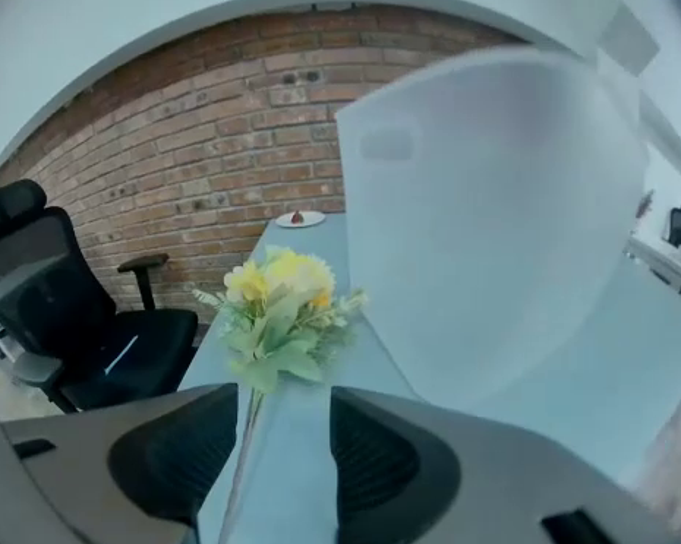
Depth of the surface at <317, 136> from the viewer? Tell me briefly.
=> That's 0.620 meters.
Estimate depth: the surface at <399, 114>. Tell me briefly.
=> Somewhere near 0.134 meters.
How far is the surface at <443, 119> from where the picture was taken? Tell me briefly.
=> The depth is 0.108 meters.
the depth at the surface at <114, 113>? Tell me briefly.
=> 0.431 meters, roughly.
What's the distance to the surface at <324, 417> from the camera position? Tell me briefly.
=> Around 0.172 meters.
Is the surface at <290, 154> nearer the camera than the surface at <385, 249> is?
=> no
